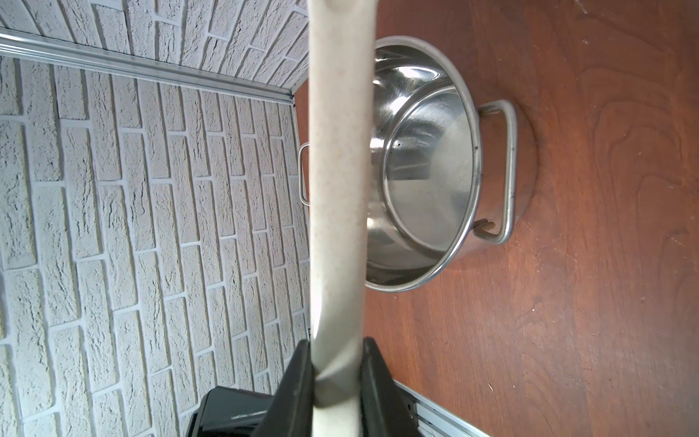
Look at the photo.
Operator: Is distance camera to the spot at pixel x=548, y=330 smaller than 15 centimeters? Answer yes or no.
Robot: No.
